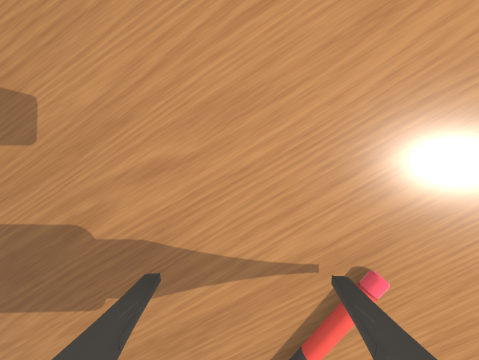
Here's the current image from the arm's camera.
Is pixel <146, 136> to your left, gripper-wise? Return a boolean.
Answer: true
How much lateral travel brings the tool tip in line with the pen near <339, 322> (centimetres)? No need to be exact.
Answer: right by 5 centimetres
Is pixel <437, 14> to the gripper's left or to its right?
Answer: right
If you want to line up with pixel <94, 238>, is it a left or a right move?
Answer: left
